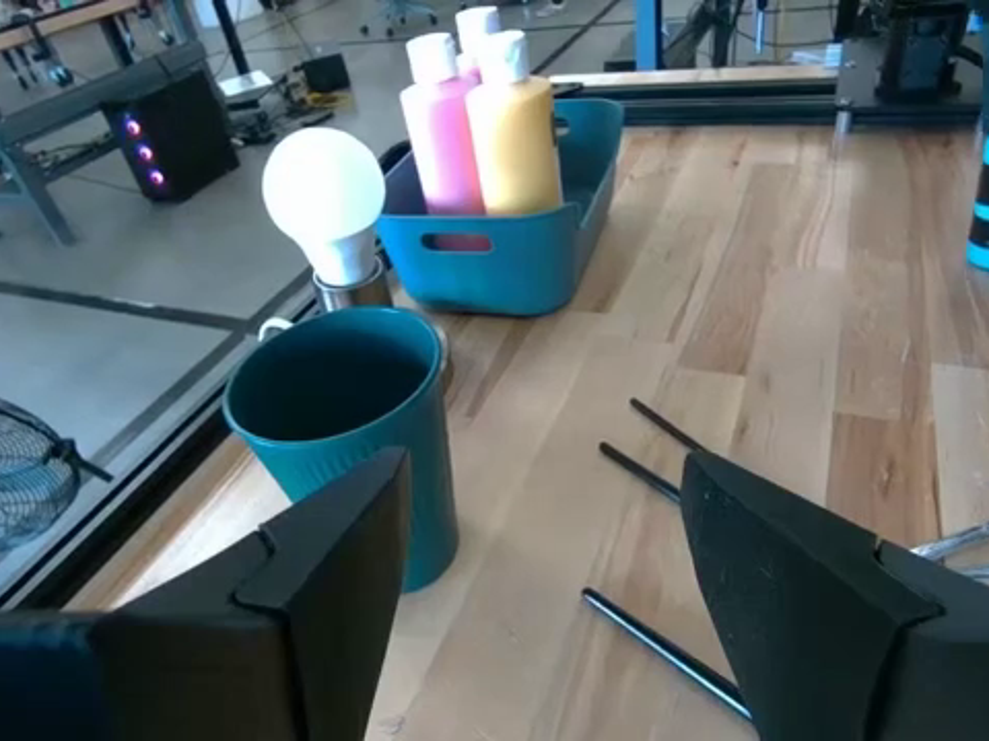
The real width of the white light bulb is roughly 5.4 cm.
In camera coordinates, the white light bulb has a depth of 31.1 cm.
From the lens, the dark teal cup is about 28.8 cm away.
